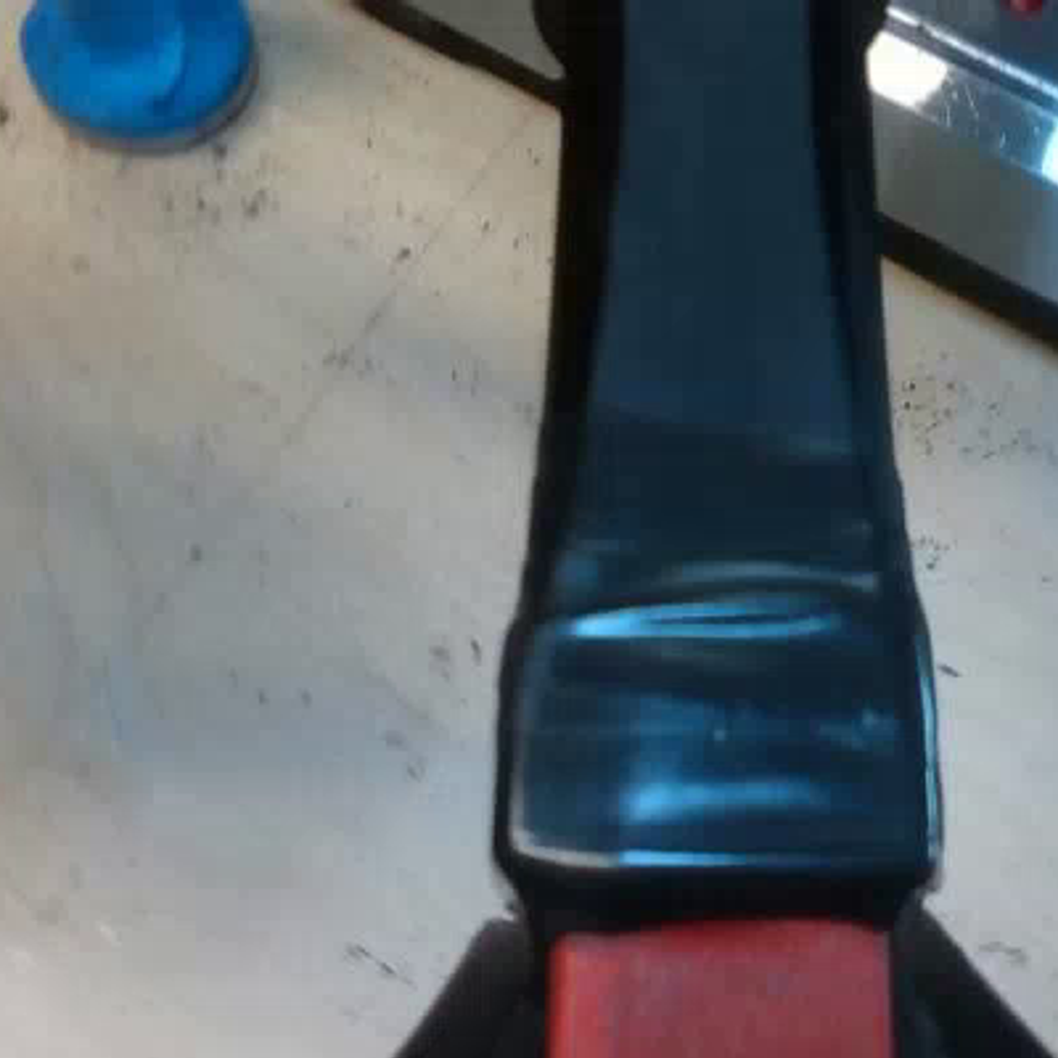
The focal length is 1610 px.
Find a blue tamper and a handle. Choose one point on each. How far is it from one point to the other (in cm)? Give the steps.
Blue tamper: pixel (138, 59), depth: about 35.5 cm
Handle: pixel (715, 477), depth: about 9.8 cm
Gap in the image plane: about 17.0 cm
Depth gap = 35.5 - 9.8 = 25.7 cm
Distance = sqrt(gap in the image plane^2 + depth gap^2) = sqrt(17.0^2 + 25.7^2) = 30.8 cm
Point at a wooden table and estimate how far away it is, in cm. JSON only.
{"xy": [160, 609], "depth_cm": 33.2}
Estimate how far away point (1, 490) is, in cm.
34.0
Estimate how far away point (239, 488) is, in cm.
34.3
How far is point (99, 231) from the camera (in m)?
0.363
